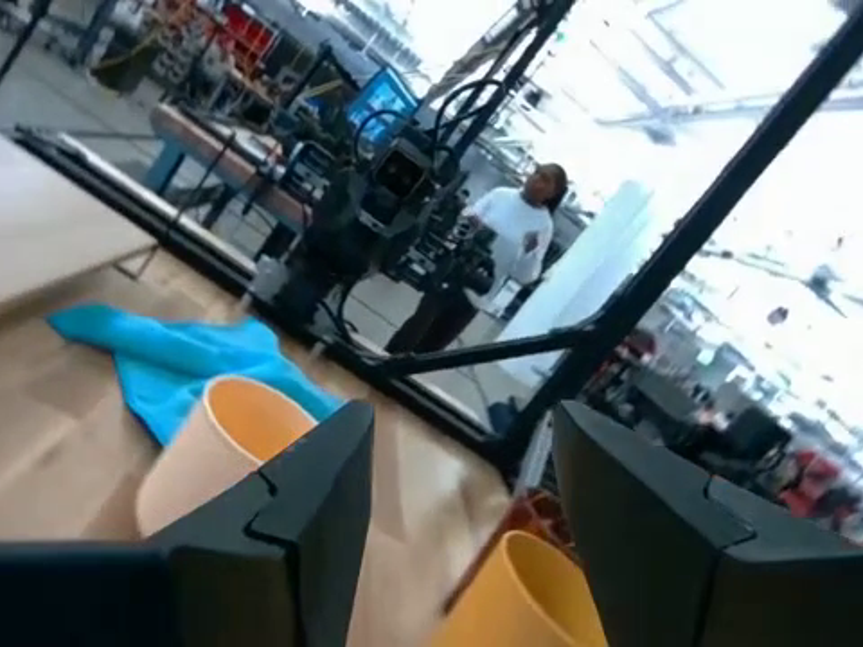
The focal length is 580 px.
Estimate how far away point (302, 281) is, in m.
0.753
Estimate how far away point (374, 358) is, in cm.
80.4
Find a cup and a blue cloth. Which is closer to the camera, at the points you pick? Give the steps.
Cup: pixel (247, 421), depth ~ 36.4 cm
Blue cloth: pixel (171, 356), depth ~ 48.4 cm
Compare the depths: 36.4 < 48.4
Answer: cup
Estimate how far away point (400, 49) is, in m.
3.774
